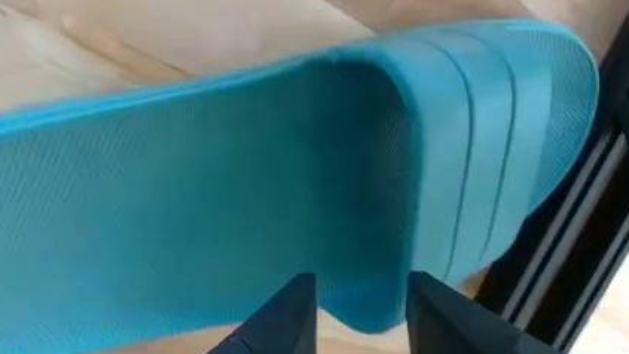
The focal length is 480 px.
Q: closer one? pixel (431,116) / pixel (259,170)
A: pixel (431,116)
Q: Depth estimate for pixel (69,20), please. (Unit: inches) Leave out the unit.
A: 5.9
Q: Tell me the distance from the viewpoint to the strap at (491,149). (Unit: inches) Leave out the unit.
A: 5.9
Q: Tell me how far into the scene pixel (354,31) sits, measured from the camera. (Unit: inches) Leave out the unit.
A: 7.6
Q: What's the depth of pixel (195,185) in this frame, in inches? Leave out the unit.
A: 6.5
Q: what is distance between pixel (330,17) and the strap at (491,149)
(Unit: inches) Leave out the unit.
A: 3.1
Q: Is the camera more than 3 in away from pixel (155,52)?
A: Yes.
